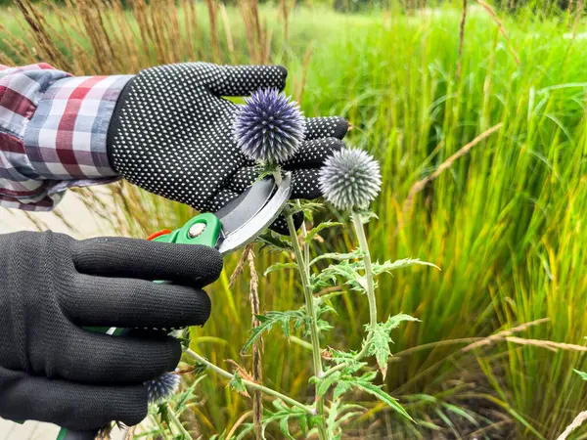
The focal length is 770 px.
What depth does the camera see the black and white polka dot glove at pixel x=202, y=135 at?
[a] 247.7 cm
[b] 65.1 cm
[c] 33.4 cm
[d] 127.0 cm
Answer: b
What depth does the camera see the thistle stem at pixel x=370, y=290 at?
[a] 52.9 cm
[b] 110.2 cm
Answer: a
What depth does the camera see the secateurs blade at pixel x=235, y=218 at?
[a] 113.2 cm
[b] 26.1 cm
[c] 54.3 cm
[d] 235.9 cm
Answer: c
